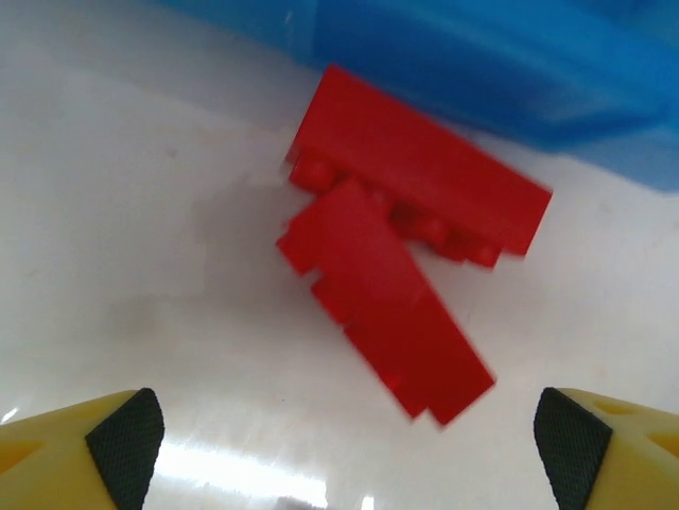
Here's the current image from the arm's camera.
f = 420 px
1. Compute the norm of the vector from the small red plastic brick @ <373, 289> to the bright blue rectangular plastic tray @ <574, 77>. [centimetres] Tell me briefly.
Best guess: 5.9 cm.
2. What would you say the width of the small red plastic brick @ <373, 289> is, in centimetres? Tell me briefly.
I'd say 2.3 cm.
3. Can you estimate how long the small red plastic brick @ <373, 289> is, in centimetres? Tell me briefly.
Around 6.3 cm, longest side.
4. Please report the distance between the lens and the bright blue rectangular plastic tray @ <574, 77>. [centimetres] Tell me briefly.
The depth is 7.9 cm.
